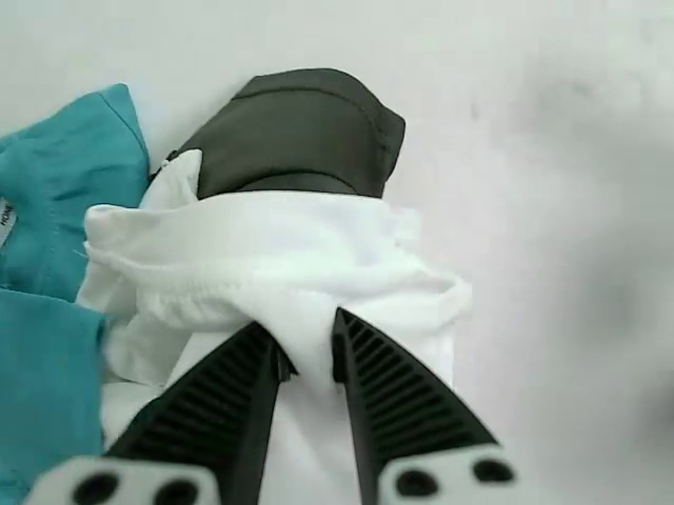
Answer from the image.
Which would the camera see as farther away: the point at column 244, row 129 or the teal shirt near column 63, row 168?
teal shirt near column 63, row 168
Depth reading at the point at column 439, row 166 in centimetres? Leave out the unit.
25.6
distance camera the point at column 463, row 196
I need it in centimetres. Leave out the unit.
25.7
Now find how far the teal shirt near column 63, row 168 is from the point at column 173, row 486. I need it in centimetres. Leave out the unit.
21.9
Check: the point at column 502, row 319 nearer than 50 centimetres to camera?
Yes
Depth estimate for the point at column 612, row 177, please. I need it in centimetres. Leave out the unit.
25.0
